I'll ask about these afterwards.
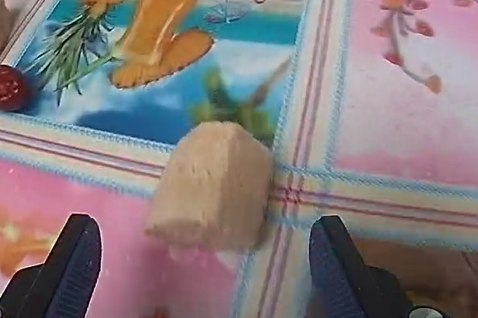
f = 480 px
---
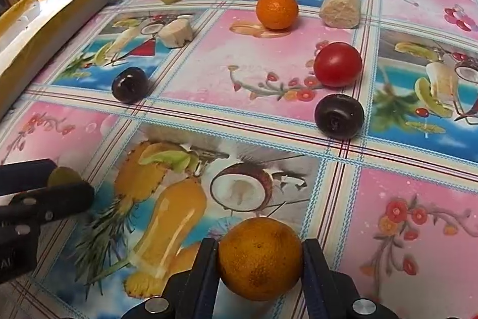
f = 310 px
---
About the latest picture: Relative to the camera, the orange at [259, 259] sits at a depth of 10.0 cm.
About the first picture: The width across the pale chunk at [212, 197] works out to 3.3 cm.
